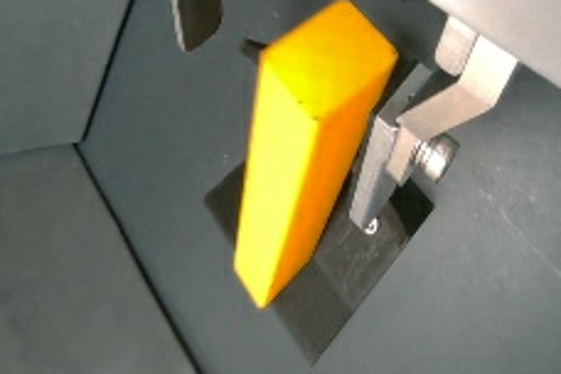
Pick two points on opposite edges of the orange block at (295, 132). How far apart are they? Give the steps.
True size ≈ 15.1 cm
Opposite edges: (236, 272), (351, 5)
Size in the image = √((351 - 236)² + (272 - 5)²) = 291 px
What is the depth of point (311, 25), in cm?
15.5
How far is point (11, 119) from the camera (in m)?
0.413
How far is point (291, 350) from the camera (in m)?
0.305
